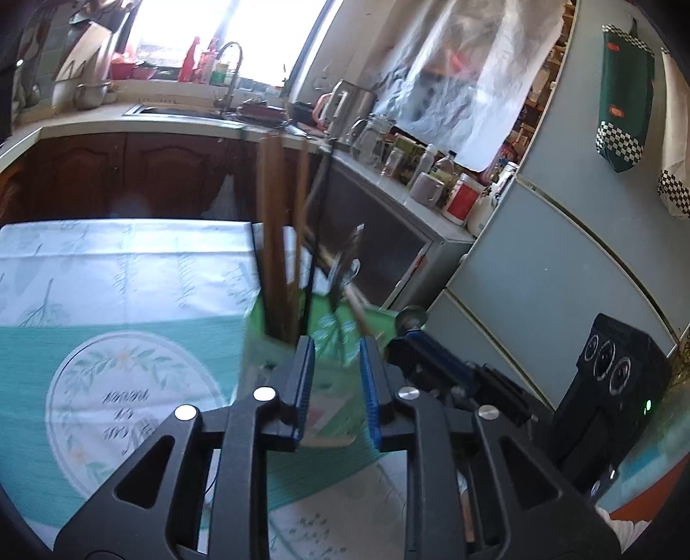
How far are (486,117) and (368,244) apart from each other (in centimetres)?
60.9

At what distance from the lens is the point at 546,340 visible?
387mm

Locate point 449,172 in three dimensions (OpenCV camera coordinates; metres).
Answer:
(0.343, -0.307, 0.730)

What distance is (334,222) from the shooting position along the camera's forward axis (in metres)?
0.84

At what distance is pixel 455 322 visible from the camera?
0.55 metres

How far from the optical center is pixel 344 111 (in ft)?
2.86

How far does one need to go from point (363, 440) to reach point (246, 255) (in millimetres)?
298

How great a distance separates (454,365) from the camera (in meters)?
0.12

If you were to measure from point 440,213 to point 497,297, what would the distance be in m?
0.32

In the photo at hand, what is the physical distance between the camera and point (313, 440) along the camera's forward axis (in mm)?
188

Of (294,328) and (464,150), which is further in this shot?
(464,150)

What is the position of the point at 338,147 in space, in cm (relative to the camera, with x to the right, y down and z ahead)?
(0.0, -46.6, 92.4)

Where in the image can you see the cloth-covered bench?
(108, 280)

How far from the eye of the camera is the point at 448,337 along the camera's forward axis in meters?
0.56

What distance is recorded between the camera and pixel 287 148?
0.81 m

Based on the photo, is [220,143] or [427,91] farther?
[427,91]

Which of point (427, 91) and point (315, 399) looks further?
point (427, 91)

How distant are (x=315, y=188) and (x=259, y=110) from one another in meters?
0.38
